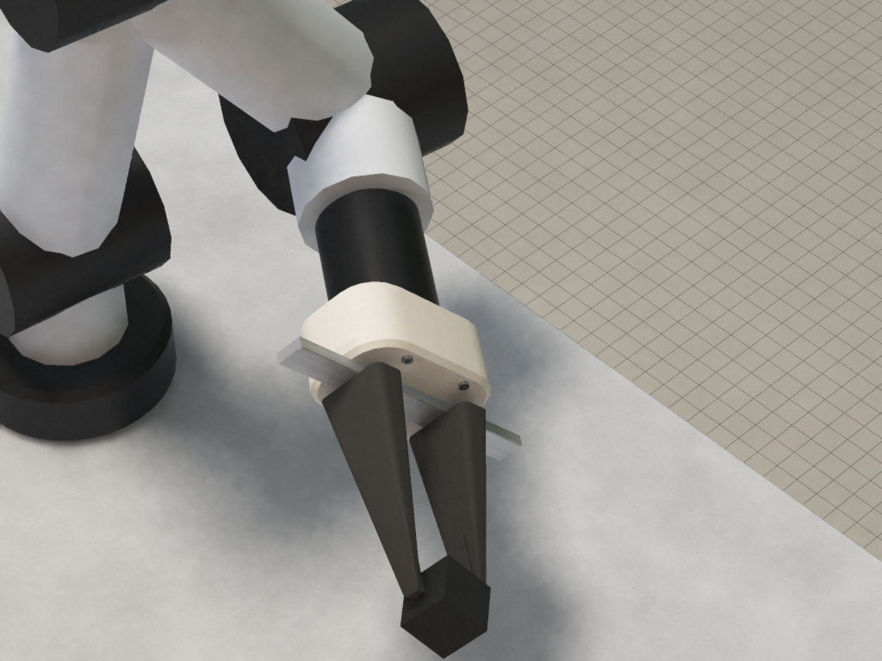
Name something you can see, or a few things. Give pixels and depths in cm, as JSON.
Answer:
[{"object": "cube", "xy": [447, 608], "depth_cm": 103.2}]

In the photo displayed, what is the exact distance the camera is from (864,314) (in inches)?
89.58

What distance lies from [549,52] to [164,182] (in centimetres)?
112.5

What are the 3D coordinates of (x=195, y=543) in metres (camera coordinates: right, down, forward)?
(-0.117, 0.101, 1.264)

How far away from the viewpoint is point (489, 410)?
132.3cm

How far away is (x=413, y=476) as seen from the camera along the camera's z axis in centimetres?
129.3

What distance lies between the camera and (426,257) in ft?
3.739

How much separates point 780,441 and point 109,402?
984mm

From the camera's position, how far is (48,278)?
4.058ft

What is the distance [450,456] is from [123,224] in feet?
0.770

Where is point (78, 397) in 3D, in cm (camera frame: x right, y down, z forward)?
(-17.6, 3.2, 128.7)

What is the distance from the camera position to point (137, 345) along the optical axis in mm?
1308

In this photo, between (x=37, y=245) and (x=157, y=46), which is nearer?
(x=157, y=46)

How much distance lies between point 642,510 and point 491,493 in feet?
0.240

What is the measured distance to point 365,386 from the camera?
3.529ft

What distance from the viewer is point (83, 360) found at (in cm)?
129.9

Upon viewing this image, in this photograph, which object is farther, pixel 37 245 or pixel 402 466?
pixel 37 245

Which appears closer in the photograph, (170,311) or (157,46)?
(157,46)
